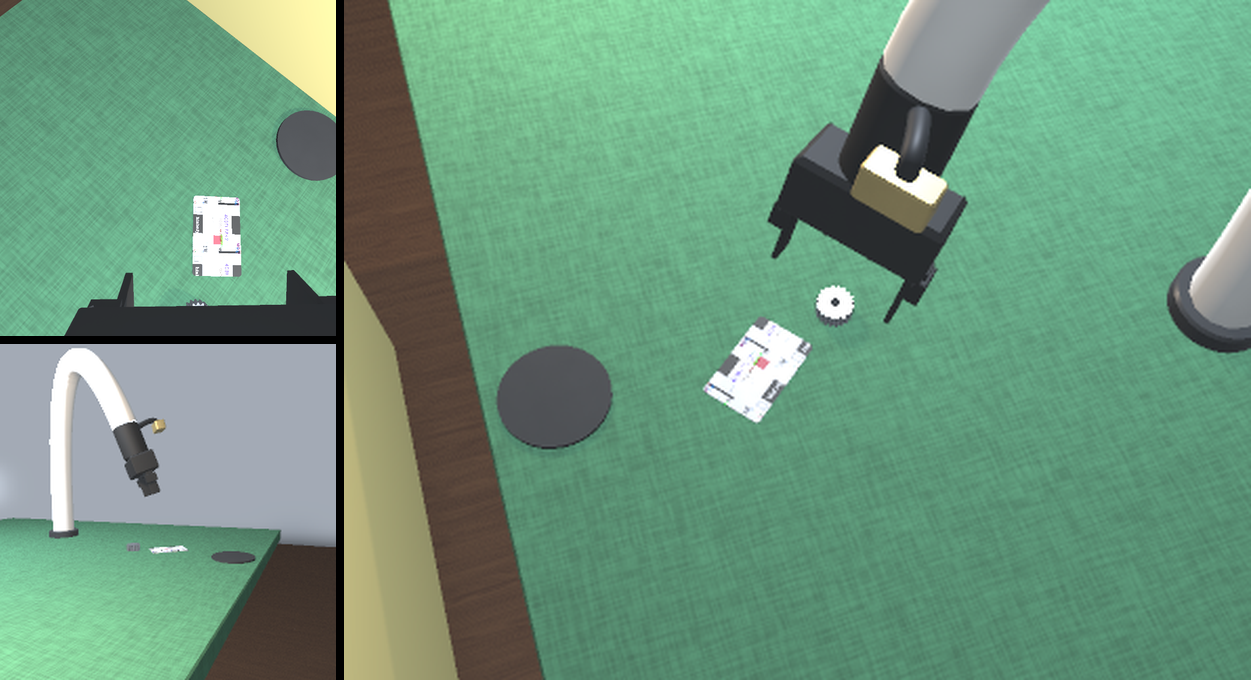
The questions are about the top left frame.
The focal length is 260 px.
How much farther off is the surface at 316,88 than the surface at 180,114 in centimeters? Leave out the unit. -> 26.3
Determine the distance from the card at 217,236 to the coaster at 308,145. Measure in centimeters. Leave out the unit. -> 16.3
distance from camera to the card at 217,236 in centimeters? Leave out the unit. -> 28.9
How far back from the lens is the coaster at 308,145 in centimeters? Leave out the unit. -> 32.1
